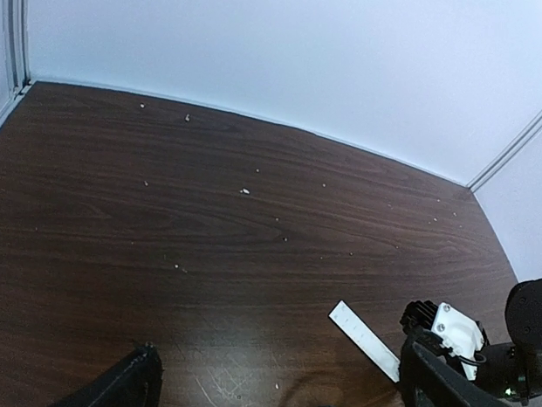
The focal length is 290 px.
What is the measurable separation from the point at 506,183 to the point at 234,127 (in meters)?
0.83

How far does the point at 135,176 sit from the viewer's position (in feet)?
1.07

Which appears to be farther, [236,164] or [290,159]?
[290,159]

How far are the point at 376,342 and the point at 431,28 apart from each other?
1.698 feet

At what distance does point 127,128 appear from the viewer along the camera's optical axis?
1.204ft

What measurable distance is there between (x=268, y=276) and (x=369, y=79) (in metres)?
0.40

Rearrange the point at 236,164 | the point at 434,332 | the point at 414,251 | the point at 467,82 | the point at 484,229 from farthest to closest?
the point at 484,229 > the point at 467,82 > the point at 414,251 > the point at 236,164 > the point at 434,332

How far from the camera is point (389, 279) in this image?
0.38 metres

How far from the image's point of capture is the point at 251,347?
0.842ft

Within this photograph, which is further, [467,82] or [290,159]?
[467,82]

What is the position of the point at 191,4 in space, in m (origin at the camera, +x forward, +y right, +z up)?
(0.347, -0.115, 0.286)

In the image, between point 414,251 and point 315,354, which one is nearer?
point 315,354

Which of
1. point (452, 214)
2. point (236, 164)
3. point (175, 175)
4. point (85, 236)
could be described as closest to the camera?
point (85, 236)

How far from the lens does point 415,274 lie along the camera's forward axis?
1.359 ft

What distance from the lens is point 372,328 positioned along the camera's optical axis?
32.0cm

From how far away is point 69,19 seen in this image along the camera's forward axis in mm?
312

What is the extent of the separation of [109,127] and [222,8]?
0.768ft

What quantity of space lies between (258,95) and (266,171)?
0.16 metres

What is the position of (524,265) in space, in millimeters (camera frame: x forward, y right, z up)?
(601, 713, -170)

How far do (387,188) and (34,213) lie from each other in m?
0.56

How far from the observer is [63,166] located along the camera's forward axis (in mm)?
290

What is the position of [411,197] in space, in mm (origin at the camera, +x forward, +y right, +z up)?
(556, 288, 13)

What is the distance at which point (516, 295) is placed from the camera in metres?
0.16
